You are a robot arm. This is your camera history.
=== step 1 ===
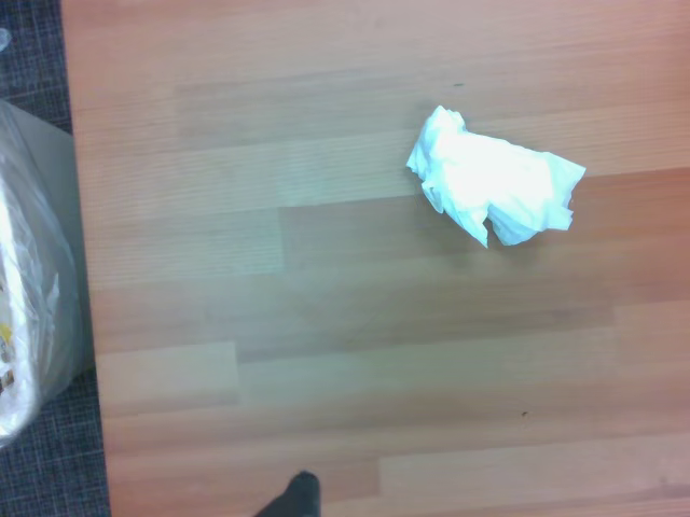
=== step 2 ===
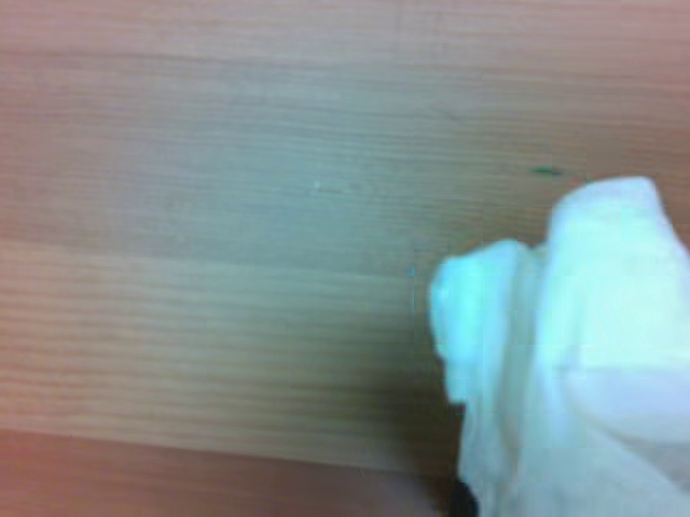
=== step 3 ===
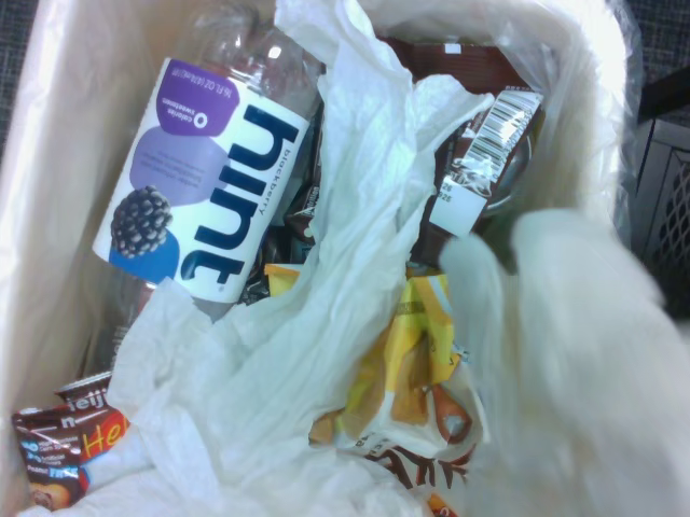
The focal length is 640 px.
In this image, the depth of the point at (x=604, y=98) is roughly 22.6 cm.
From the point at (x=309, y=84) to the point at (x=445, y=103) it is 5.4 cm.
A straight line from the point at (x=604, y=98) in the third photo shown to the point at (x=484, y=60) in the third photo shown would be 5.2 cm long.
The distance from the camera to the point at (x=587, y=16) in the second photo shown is 14.6 cm.
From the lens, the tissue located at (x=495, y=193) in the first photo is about 37.5 cm away.
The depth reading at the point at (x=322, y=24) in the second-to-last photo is 14.8 cm.
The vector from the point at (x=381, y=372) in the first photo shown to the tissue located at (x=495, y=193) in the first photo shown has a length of 13.4 cm.
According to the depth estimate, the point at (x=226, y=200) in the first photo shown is 41.2 cm from the camera.
